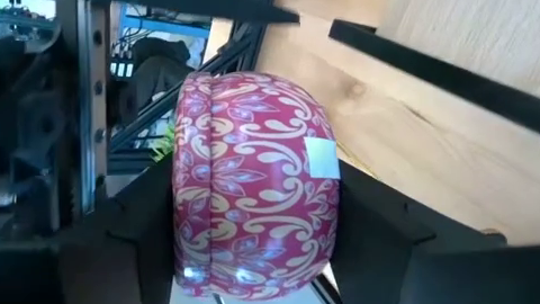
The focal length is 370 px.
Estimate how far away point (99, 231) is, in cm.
6.1
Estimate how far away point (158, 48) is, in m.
2.105
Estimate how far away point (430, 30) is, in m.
0.189
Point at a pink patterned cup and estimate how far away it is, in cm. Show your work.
Pixel: (255, 177)
Edges: (173, 186), (339, 186)
Span in pixels = 339 - 173 = 166 px
True span ≈ 3.7 cm
Distance from the camera = focal length × true span / span in pixels = 370 × 3.7 / 166 = 8.2 cm
